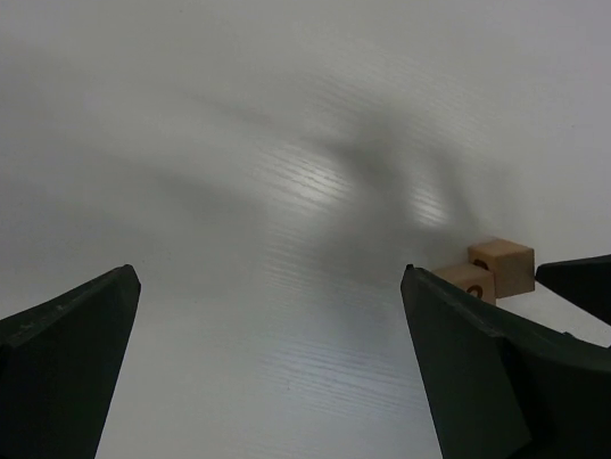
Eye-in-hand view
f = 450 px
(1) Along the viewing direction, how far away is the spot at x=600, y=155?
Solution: Somewhere near 13.1 inches.
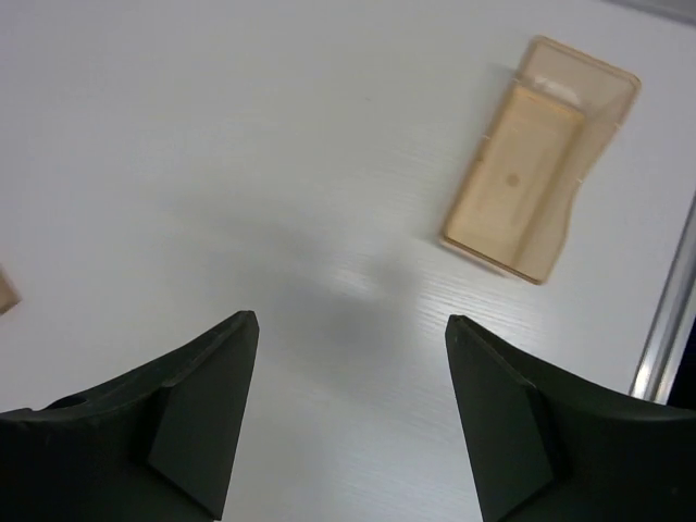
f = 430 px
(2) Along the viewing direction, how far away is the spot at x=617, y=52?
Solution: Somewhere near 13.8 inches.
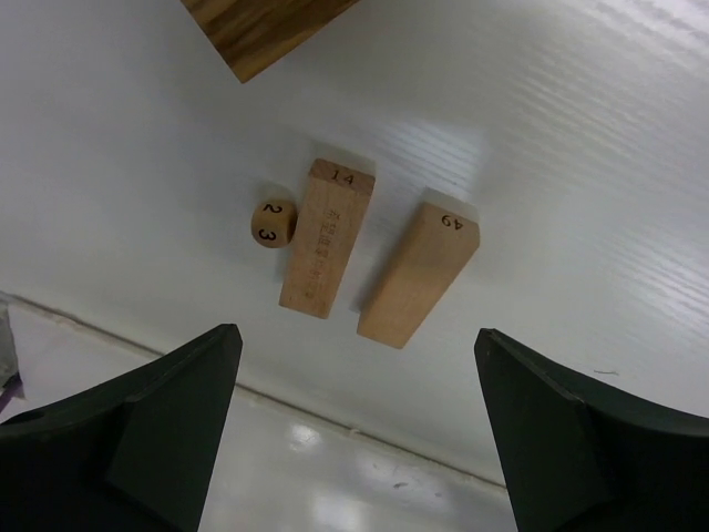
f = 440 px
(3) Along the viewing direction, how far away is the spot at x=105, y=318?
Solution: Somewhere near 10.3 inches.
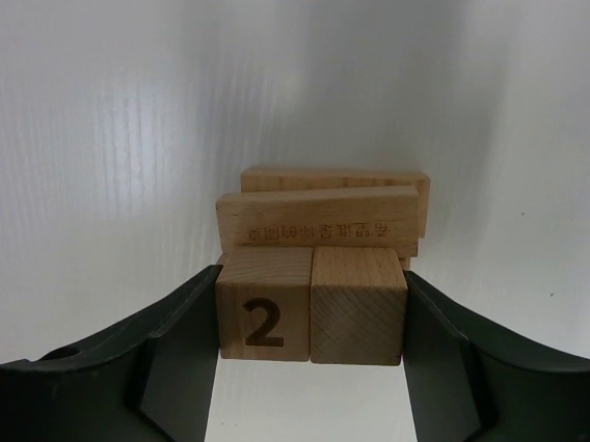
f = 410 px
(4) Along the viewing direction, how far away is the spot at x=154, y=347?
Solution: Somewhere near 3.4 inches.
